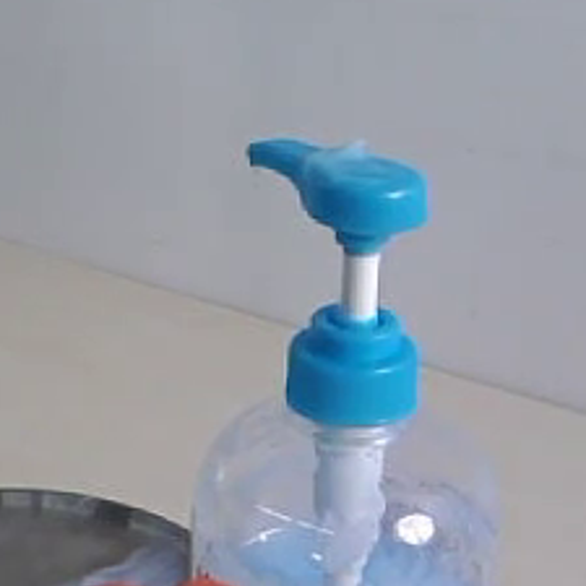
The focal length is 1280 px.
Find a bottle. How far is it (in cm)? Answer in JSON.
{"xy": [345, 506], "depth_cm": 34.9}
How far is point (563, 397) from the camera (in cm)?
76.9
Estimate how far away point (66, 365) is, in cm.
82.0
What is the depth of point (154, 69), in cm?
86.0
